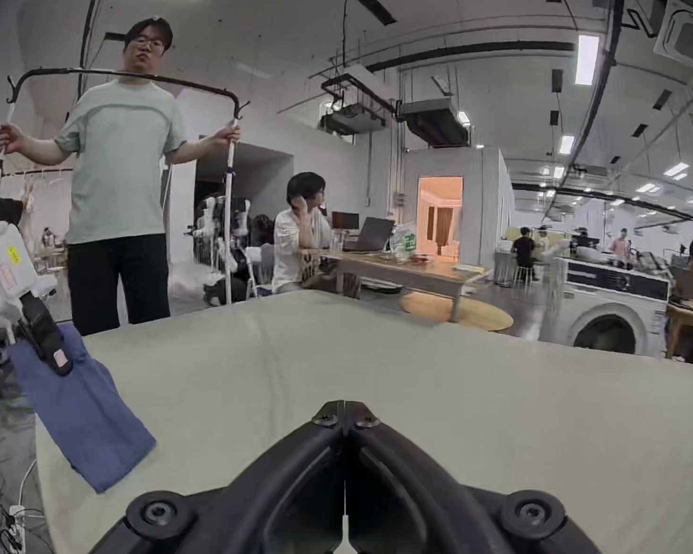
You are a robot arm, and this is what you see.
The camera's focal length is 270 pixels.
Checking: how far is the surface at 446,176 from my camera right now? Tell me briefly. Somewhere near 18.8 ft.
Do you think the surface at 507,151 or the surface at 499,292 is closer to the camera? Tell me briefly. Looks like the surface at 499,292.
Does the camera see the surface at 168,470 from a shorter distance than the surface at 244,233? yes
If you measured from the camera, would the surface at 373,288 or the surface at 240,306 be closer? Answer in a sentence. The closer one is the surface at 240,306.
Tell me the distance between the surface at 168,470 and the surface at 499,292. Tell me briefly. About 17.8 ft.
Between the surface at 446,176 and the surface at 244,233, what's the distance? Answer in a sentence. My estimate is 15.9 ft.
